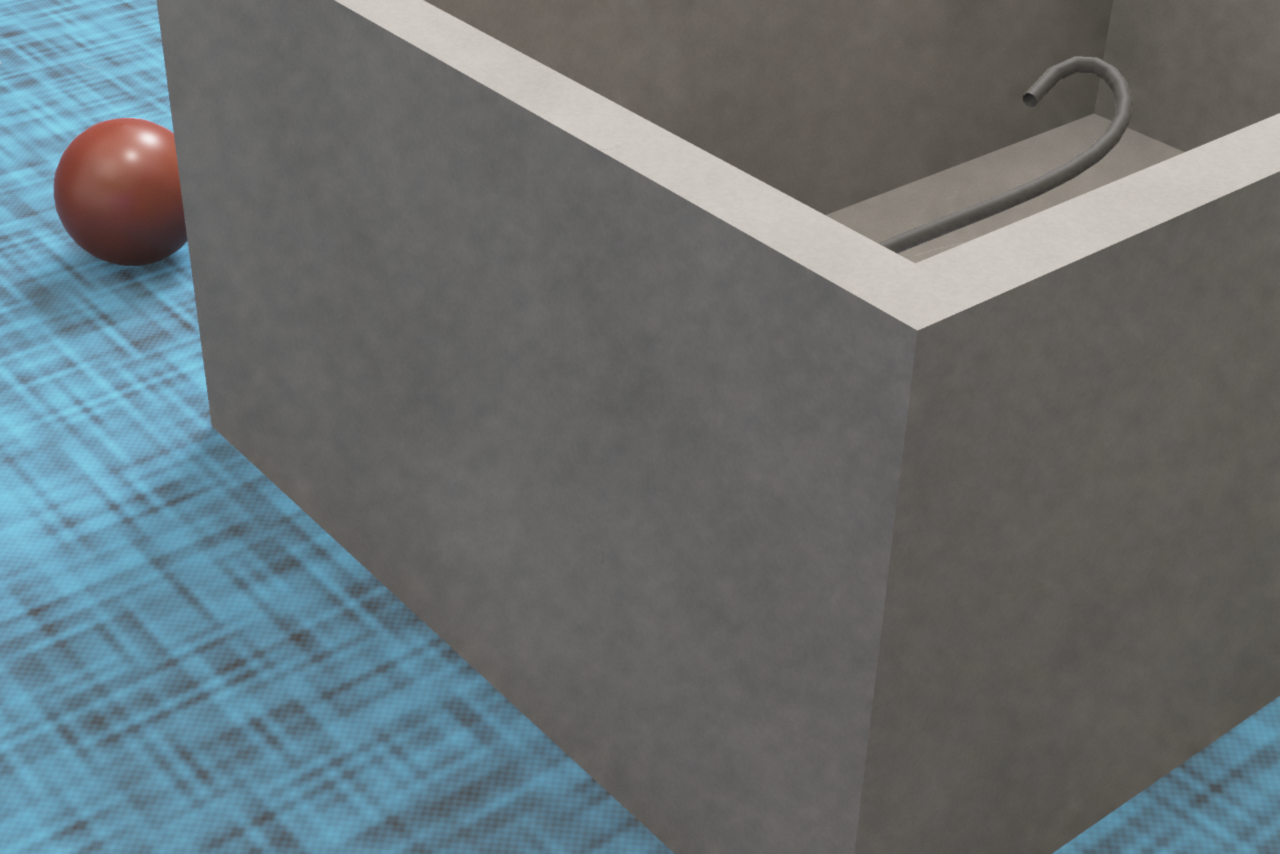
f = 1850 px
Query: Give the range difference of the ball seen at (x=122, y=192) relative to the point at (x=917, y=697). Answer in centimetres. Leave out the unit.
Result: 19.0
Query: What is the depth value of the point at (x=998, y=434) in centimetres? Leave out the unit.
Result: 23.9
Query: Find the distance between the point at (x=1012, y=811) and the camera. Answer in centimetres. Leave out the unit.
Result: 29.3
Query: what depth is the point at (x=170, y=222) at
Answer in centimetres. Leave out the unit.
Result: 45.6
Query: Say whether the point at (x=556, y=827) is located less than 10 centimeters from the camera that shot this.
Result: nope
